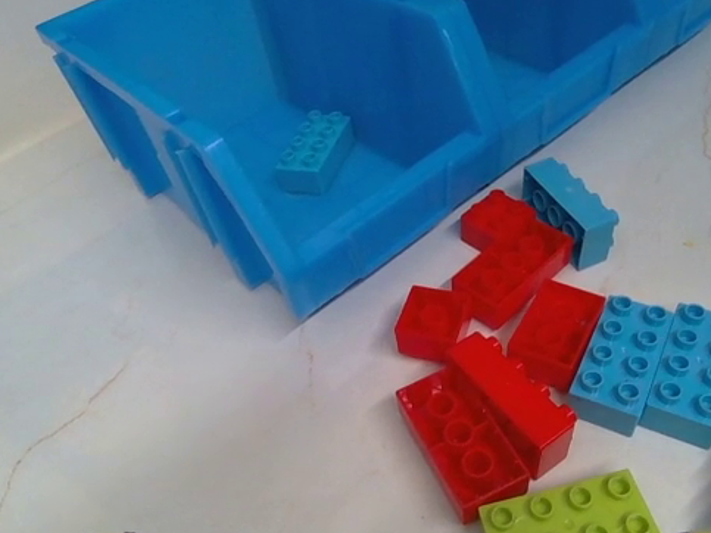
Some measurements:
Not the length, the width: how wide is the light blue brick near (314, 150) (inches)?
1.5 inches.
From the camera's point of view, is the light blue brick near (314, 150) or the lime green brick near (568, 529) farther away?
The light blue brick.
